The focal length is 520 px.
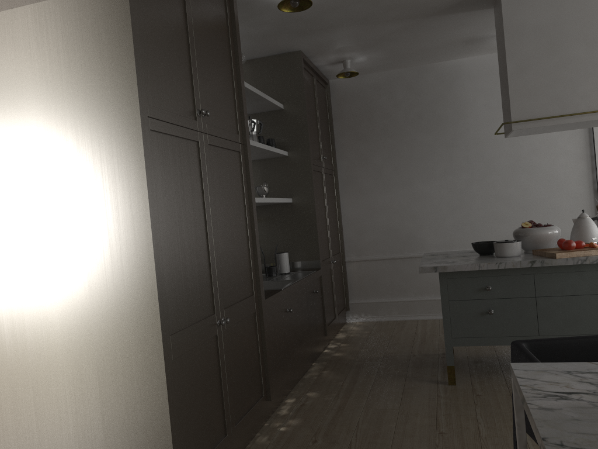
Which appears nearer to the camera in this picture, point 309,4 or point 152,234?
point 152,234

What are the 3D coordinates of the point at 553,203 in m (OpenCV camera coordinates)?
(2.25, -0.18, 4.57)

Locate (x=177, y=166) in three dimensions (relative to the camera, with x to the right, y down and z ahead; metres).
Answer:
(-0.48, -0.23, 2.06)

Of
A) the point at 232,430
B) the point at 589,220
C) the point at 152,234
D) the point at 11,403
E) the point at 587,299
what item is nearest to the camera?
the point at 152,234

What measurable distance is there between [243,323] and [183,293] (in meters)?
0.62

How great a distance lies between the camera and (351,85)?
5.01 metres

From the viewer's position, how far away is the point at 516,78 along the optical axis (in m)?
3.15

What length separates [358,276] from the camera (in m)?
5.07

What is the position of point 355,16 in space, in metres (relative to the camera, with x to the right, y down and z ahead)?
(0.38, -1.39, 3.47)

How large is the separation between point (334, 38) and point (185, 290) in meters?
2.56

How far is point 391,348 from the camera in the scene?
13.1ft

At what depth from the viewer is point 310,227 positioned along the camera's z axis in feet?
13.4

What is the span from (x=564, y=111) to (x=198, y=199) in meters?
2.27

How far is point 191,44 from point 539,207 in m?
3.57

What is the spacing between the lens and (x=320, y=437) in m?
2.53

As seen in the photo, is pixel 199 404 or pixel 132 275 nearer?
pixel 132 275

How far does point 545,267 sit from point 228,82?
6.58 ft

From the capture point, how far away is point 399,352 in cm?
387

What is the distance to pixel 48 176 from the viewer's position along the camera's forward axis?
1.88 m

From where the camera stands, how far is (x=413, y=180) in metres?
4.89

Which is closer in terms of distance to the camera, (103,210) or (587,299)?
(103,210)

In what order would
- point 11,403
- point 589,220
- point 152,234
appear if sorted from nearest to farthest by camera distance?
point 152,234, point 11,403, point 589,220

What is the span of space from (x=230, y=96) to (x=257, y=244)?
782 mm
